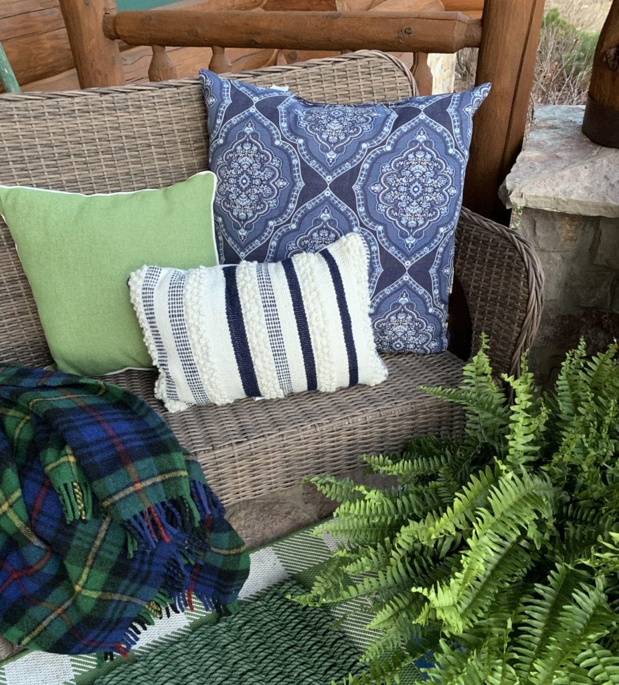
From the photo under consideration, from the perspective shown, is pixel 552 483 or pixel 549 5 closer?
pixel 552 483

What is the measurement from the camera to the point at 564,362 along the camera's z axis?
1181mm

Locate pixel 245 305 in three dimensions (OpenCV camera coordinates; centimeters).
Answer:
(-12, -7, 123)

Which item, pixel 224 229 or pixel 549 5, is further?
pixel 549 5

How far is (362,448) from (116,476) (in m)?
0.49

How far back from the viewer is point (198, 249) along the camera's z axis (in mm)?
1393

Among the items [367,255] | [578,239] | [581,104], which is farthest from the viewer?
[581,104]

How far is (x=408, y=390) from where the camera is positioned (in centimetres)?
134

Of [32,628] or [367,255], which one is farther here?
[367,255]

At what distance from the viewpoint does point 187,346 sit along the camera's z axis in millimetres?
1232

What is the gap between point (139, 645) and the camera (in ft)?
4.43

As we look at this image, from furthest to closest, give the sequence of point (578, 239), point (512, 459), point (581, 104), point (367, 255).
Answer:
point (581, 104)
point (578, 239)
point (367, 255)
point (512, 459)

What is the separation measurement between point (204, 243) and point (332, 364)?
0.40 m

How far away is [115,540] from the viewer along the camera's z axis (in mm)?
1137

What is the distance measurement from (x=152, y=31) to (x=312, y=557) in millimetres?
1660

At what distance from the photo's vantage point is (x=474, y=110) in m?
1.40

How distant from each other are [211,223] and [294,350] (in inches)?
14.9

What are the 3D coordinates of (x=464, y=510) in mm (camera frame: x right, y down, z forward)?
(237, 258, 988)

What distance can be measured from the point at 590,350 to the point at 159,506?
123 centimetres

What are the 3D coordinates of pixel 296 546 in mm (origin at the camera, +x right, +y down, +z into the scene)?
(-32, 489, 1545)

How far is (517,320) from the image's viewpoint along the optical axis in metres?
1.34

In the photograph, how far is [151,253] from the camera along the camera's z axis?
135cm

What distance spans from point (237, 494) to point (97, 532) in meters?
0.27
